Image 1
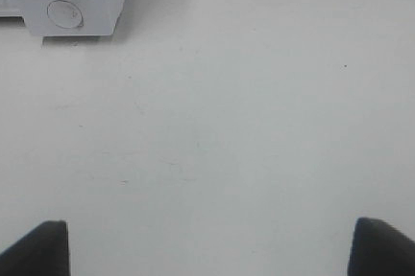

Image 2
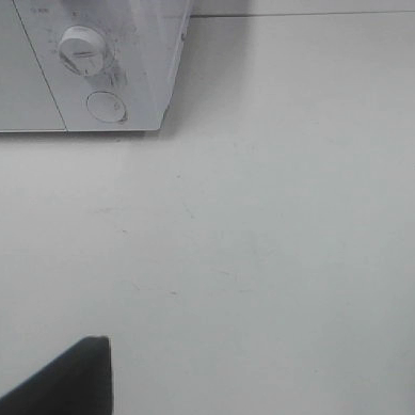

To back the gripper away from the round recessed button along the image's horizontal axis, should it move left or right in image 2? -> right
